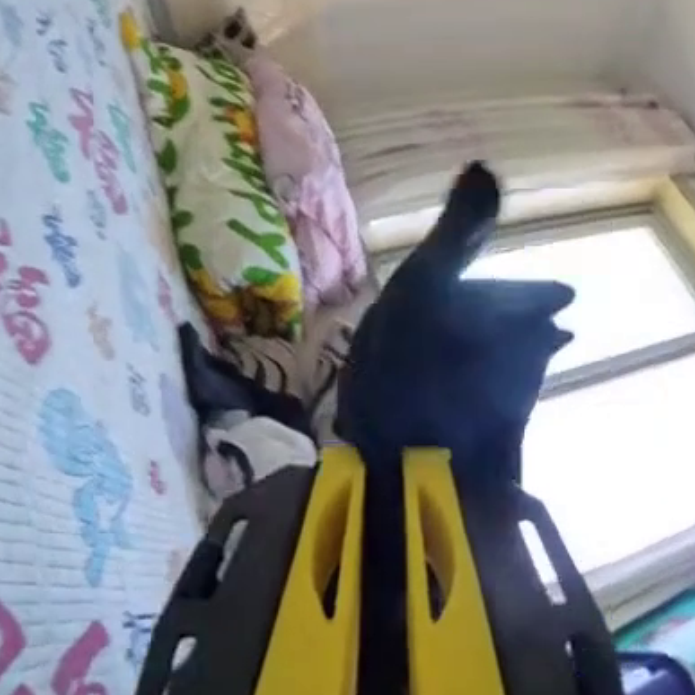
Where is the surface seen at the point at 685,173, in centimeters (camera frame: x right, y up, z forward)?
(173.1, 98.9, 224.6)

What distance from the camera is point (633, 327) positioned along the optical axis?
6.811 feet

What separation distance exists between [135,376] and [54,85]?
1.378 ft

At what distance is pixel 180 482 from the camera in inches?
26.25

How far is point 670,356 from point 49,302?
89.59 inches

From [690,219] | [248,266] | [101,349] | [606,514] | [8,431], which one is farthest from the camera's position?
[690,219]

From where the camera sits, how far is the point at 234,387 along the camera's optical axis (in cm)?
102.5

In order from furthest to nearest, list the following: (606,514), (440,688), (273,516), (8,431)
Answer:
(606,514), (8,431), (273,516), (440,688)

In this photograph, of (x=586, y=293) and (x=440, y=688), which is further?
(x=586, y=293)

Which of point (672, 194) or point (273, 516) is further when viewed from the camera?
point (672, 194)

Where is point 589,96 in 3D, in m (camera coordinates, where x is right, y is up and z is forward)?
(1.245, 1.393, 2.376)

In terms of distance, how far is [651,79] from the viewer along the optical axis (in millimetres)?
2440

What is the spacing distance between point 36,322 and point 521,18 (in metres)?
2.736

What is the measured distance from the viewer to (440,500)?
99 millimetres

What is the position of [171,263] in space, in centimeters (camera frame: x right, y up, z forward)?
(-39.1, 19.4, 110.0)

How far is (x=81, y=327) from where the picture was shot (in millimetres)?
510

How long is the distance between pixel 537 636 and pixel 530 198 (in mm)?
2441

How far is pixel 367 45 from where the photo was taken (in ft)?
7.338

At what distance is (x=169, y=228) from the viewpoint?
3.874 feet

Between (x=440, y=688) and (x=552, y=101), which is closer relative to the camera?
(x=440, y=688)

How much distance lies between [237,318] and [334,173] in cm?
54.3

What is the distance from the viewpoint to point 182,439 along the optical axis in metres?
0.778

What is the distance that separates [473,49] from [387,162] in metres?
0.888
